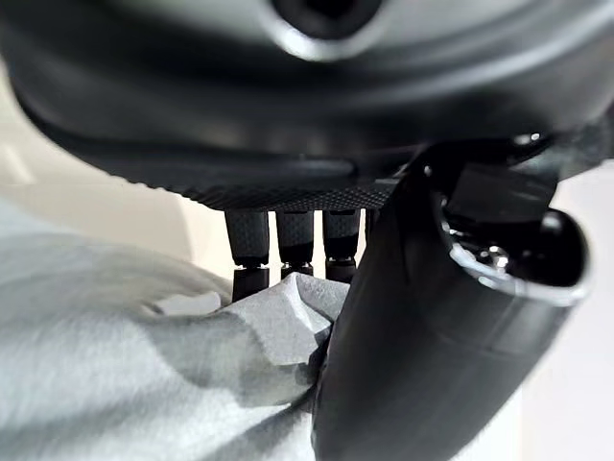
does the spot at pixel (234, 222) exceed 21 cm in distance from the camera
=> no
does the spot at pixel (233, 208) exceed 19 cm in distance from the camera
=> no
does the spot at pixel (484, 357) exceed 20 cm in distance from the camera
=> no
